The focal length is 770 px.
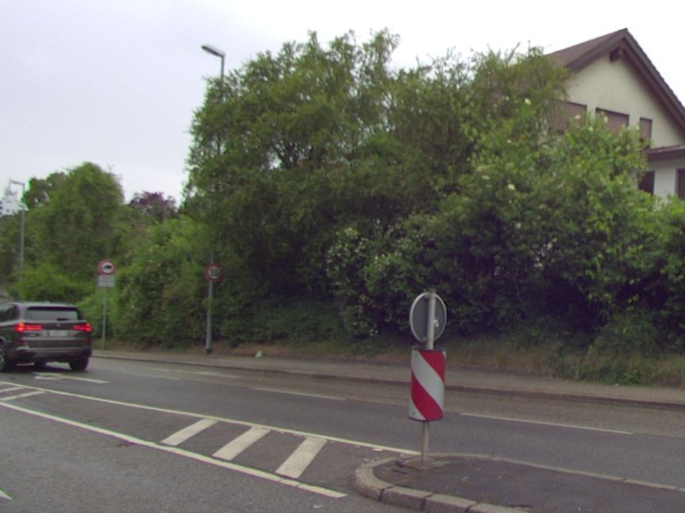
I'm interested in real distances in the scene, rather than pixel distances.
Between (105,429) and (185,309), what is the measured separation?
1906 cm

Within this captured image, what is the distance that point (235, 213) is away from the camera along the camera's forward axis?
77.2ft

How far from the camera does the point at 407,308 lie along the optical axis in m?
20.0

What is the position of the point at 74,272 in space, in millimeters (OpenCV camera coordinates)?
(-15978, 1053, 50949)

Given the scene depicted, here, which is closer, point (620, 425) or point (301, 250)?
point (620, 425)

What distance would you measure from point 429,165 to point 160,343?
16.1m

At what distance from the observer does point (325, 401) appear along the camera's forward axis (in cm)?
1379

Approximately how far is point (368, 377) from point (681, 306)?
24.7 feet

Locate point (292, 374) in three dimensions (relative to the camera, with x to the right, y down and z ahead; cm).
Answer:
(-124, 298, 2041)

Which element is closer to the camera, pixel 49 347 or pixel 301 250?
pixel 49 347

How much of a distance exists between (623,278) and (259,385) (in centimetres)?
822

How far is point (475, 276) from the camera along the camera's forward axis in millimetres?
18834

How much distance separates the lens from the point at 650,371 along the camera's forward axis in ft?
47.7

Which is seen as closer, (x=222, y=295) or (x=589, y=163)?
(x=589, y=163)

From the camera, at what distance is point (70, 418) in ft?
38.4

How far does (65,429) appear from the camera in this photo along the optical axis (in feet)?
34.2

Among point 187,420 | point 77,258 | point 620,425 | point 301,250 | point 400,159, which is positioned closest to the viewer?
point 620,425

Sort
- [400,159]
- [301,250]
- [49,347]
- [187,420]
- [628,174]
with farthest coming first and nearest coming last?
1. [301,250]
2. [400,159]
3. [49,347]
4. [628,174]
5. [187,420]

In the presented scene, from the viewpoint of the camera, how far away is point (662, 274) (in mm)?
15331

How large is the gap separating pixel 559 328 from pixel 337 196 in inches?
289

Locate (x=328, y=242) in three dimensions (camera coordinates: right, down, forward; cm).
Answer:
(-34, -39, 2247)

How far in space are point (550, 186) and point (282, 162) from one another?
1248 cm

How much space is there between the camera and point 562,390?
1450cm
